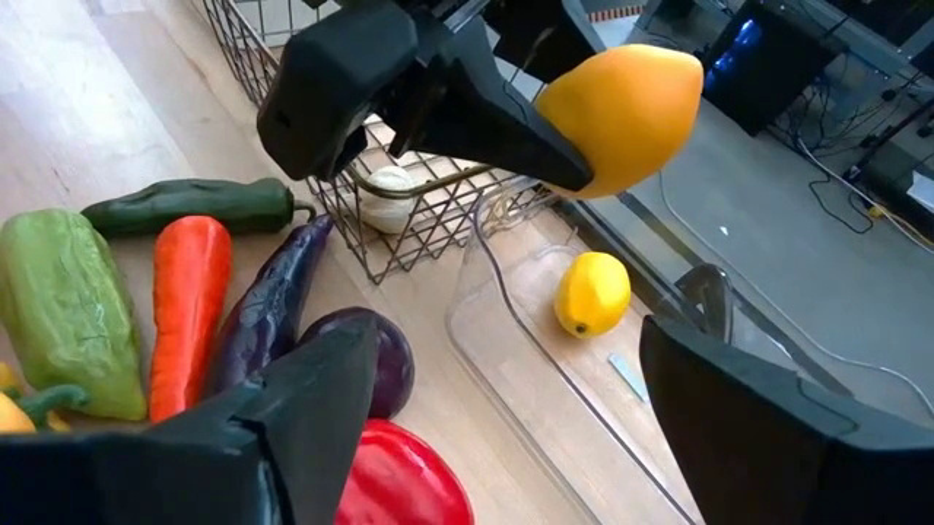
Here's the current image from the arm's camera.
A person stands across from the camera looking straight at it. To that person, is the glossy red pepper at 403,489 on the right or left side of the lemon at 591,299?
Right.
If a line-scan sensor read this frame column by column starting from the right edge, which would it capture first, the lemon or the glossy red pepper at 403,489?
The lemon.
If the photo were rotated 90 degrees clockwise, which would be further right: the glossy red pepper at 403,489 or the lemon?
The lemon.
